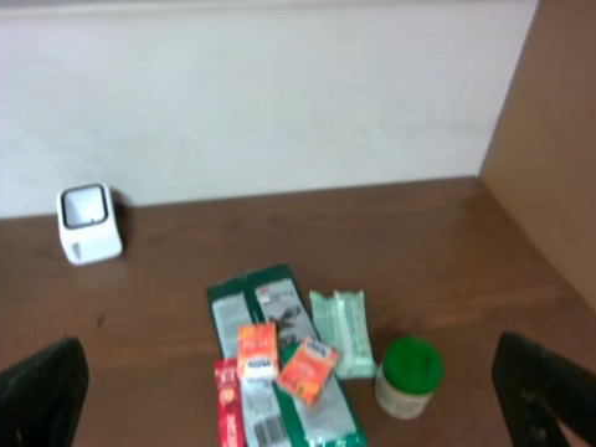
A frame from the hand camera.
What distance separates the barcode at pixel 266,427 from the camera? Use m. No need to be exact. about 0.48 m
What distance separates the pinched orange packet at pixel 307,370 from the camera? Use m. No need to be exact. about 0.50 m
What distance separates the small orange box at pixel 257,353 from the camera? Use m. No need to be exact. about 0.52 m
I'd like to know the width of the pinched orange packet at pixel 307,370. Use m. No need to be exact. about 0.05 m
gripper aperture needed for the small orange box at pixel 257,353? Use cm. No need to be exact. about 5 cm
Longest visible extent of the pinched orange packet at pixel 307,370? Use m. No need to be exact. about 0.07 m
